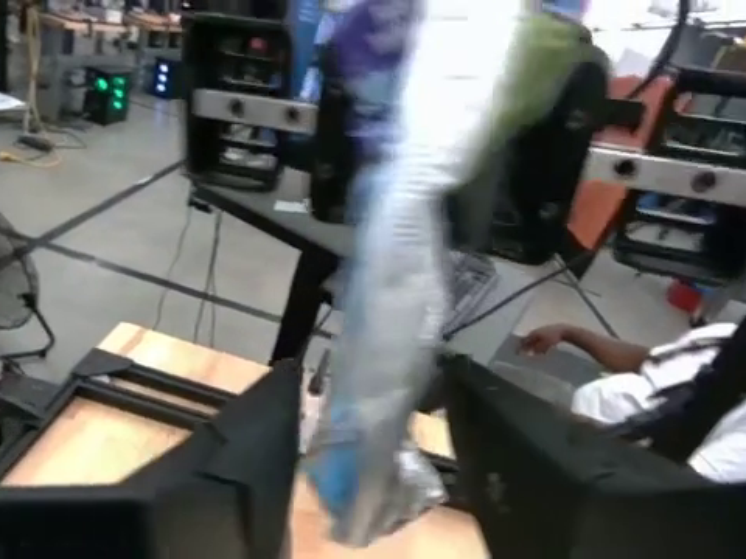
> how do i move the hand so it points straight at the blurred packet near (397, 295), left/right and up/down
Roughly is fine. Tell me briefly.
The offset is 0in right and 1in up.
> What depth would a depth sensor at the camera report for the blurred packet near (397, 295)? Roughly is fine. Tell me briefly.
It's roughly 3in from the lens.
